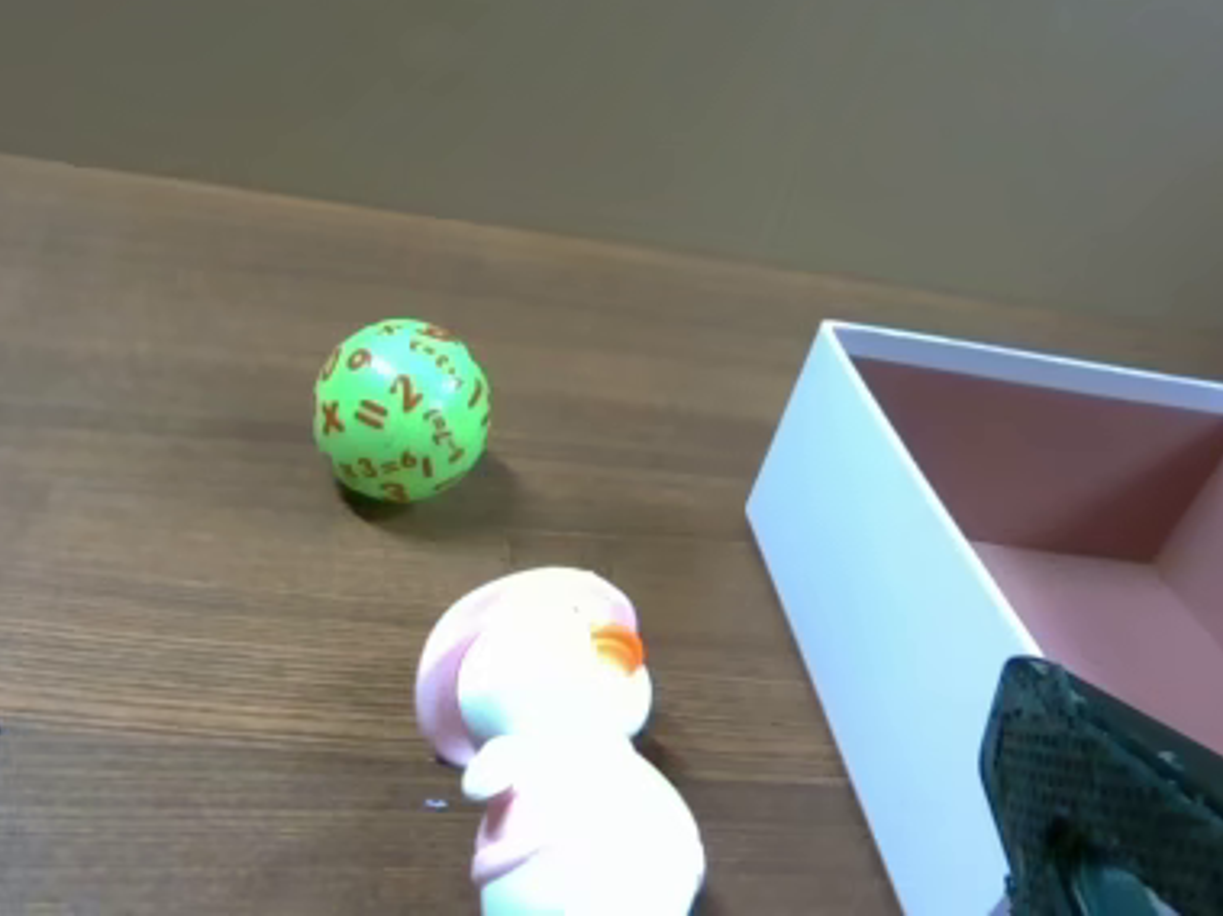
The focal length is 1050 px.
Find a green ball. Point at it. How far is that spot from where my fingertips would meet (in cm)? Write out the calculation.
Where the fingertips would meet: at (481, 708), depth: about 9.5 cm
Green ball: at (404, 401), depth: about 35.2 cm
Forward = object depth - fingertip depth = 35.2 - 9.5 = 25.7 cm
Right of the fingertips: about -2.8 cm
Down from the fingertips: about -1.2 cm
Total distance = sqrt(forward^2 + right^2 + down^2) = sqrt(25.7^2 + (-2.8)^2 + (-1.2)^2) = 25.9 cm
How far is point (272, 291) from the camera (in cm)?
50.3
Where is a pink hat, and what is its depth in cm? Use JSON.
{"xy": [556, 582], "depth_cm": 29.7}
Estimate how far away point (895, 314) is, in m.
0.634
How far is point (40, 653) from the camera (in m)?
0.296
